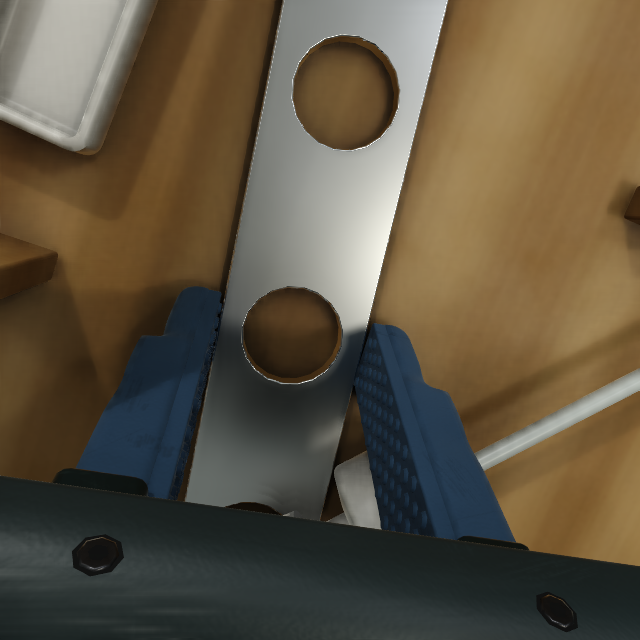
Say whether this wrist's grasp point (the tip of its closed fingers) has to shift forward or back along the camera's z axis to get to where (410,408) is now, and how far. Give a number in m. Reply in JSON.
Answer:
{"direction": "back", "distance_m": 0.035}

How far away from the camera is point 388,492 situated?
112 mm

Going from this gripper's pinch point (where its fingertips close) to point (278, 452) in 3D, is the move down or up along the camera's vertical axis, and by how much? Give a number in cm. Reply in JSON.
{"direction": "down", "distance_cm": 3.3}

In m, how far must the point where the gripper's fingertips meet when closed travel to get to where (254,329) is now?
0.011

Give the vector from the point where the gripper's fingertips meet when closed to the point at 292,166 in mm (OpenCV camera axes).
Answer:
(1, -44, -12)

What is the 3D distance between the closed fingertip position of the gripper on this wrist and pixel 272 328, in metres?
0.006

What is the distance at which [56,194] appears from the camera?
14.0 cm

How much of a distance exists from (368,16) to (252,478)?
12.6 cm

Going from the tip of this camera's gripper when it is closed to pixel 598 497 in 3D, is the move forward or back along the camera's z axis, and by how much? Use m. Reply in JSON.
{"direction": "forward", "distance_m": 0.026}

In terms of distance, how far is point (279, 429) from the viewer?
15.5 cm

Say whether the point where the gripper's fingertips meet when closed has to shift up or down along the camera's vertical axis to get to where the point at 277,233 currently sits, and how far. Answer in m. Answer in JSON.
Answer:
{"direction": "up", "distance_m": 0.028}

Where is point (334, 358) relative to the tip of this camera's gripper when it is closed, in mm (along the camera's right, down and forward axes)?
(12, 6, 1)

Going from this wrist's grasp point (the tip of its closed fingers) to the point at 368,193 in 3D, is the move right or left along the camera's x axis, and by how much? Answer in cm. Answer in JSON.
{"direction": "right", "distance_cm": 2.1}

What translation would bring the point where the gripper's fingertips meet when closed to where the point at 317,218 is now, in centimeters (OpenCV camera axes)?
(0.7, -3.2, -0.8)

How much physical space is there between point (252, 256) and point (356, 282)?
2.9 centimetres

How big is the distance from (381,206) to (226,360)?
2.30 inches

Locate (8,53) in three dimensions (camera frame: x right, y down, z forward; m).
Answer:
(-0.073, -0.062, 0.129)

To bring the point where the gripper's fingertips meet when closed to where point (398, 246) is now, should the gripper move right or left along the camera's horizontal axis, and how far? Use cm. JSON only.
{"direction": "right", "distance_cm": 3.0}

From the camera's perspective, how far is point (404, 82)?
139mm

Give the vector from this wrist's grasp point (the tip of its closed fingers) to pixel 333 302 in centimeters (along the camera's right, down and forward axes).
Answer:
(1.2, -1.0, -0.3)
